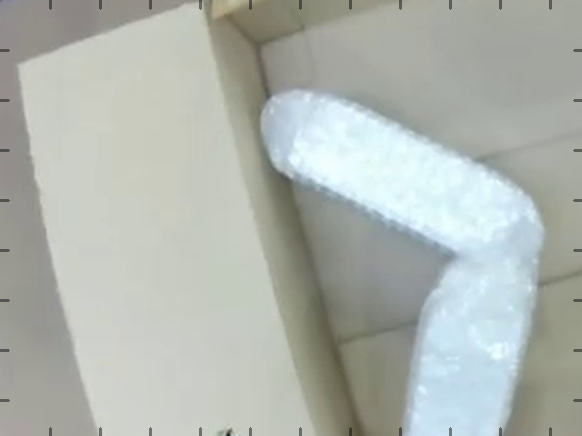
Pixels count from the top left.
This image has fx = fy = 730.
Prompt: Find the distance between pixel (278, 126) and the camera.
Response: 16.7 inches.

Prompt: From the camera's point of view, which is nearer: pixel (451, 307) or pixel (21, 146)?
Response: Pixel (451, 307).

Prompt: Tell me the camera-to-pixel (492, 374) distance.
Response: 13.9 inches.

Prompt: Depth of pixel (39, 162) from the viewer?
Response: 16.2 inches.

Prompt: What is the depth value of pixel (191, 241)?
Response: 15.7 inches.

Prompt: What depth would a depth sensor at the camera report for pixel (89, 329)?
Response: 15.7 inches.

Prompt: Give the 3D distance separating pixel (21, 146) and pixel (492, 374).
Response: 15.9 inches.

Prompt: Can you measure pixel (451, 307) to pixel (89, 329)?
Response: 7.9 inches.

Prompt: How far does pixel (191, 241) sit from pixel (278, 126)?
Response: 3.3 inches.

